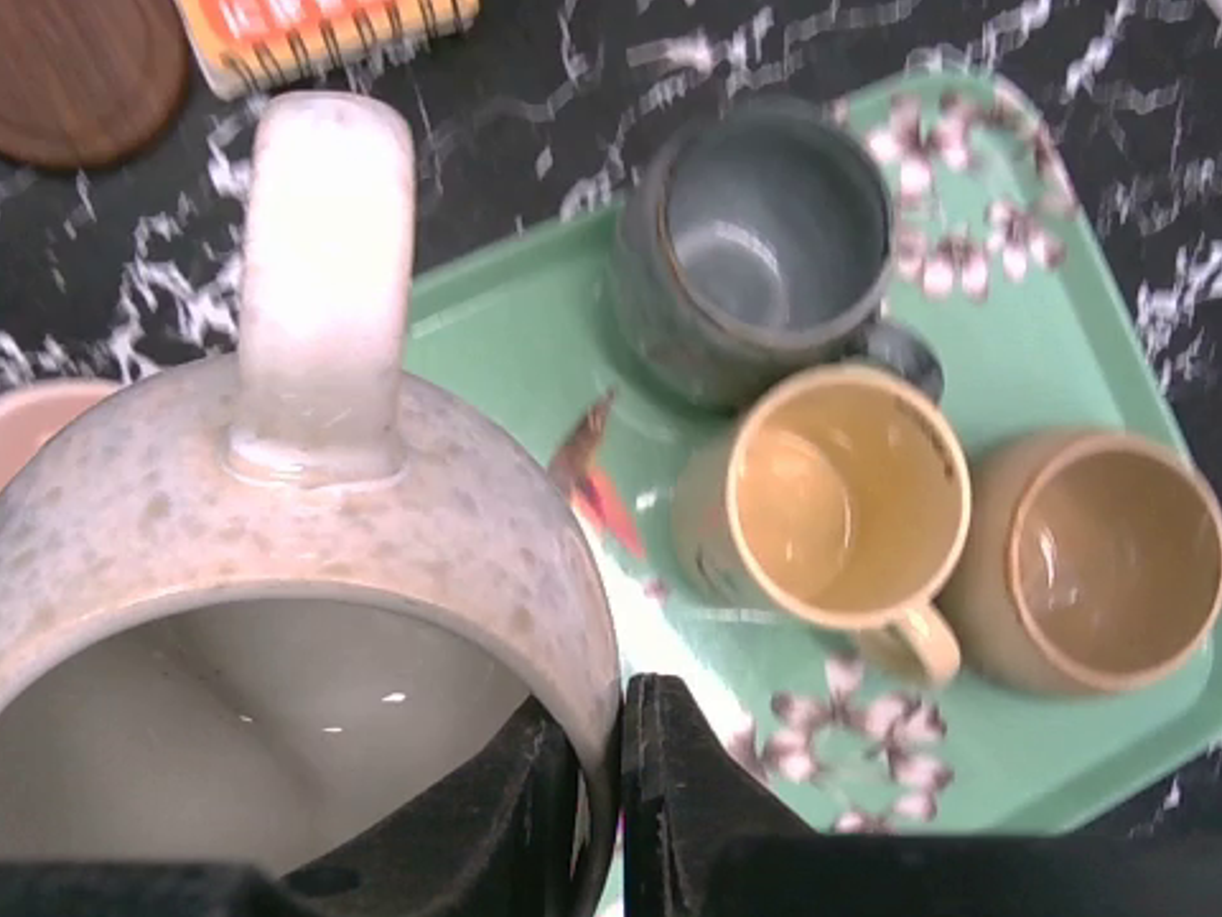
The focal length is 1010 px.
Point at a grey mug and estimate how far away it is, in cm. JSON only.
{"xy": [754, 230], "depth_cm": 39.5}
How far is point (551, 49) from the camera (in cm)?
39.7
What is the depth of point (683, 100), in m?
0.406
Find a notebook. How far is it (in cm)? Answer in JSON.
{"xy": [268, 19], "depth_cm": 36.6}
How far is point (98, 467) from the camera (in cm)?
11.5
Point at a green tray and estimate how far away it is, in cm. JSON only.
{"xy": [512, 324], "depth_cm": 38.9}
